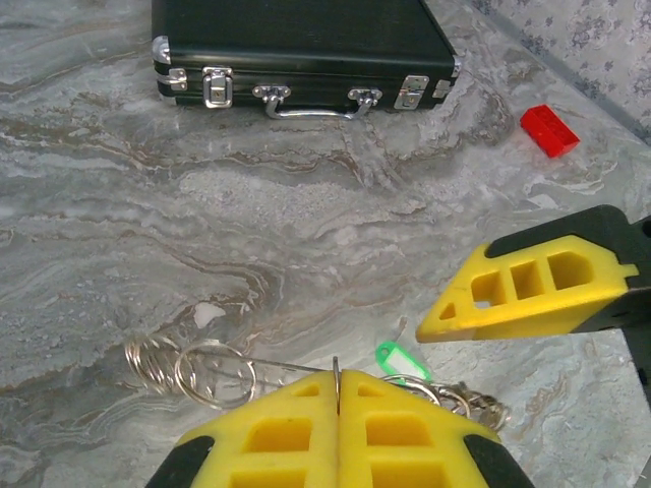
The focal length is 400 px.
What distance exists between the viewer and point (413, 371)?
0.986 feet

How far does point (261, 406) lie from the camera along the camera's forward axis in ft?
0.24

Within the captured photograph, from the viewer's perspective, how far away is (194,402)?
260 mm

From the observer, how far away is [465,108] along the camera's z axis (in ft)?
1.58

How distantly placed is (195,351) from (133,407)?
50 millimetres

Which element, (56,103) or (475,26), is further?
(475,26)

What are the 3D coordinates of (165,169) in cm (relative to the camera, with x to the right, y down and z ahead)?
(-14.4, -6.6, 34.6)

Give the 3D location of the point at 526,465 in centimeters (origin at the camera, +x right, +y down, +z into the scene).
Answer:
(14.2, 15.9, 28.5)

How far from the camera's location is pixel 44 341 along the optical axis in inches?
10.19

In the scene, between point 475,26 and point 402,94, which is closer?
point 402,94

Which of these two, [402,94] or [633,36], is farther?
[633,36]

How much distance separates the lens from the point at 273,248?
330mm

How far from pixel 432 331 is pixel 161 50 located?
0.32 meters

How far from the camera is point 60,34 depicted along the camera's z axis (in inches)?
15.74

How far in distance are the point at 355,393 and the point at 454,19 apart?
65.2 cm

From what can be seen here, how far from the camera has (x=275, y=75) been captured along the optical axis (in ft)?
1.19

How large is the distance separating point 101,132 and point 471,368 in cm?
37.3

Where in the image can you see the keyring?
[215, 371]
